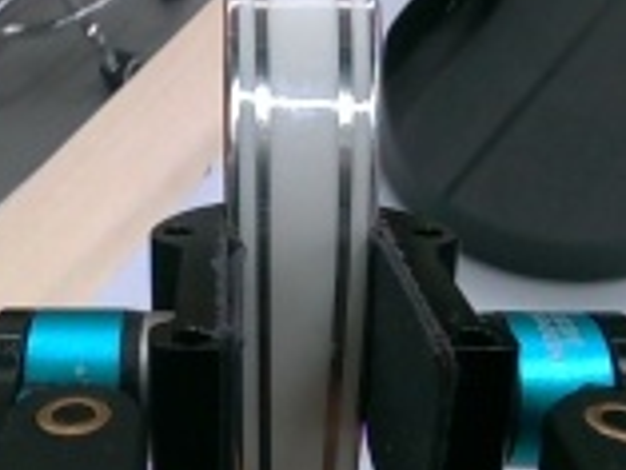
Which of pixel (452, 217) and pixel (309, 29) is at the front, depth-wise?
Pixel (309, 29)

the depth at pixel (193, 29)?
About 46.3 cm

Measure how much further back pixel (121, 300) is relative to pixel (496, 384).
About 27.2 cm

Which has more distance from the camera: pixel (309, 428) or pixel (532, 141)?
Pixel (532, 141)

